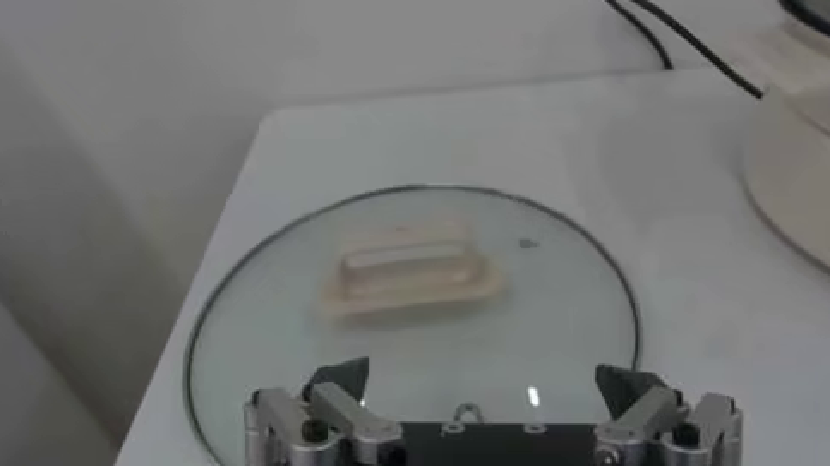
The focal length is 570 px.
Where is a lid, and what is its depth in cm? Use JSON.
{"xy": [448, 281], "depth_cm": 33.6}
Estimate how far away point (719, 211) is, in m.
0.433
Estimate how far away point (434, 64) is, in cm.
60.5
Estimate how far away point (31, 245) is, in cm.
66.9
